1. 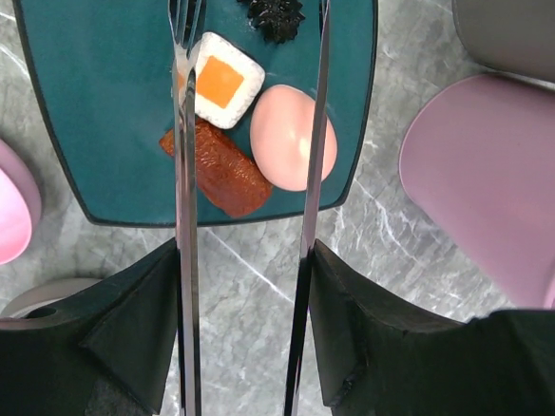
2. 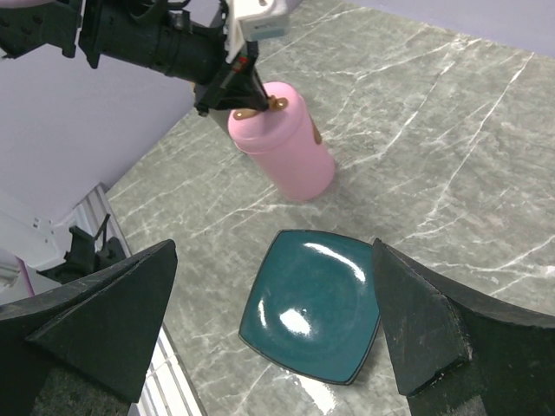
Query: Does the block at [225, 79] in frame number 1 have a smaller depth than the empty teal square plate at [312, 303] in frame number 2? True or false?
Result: True.
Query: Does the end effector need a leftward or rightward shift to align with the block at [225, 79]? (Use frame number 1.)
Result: left
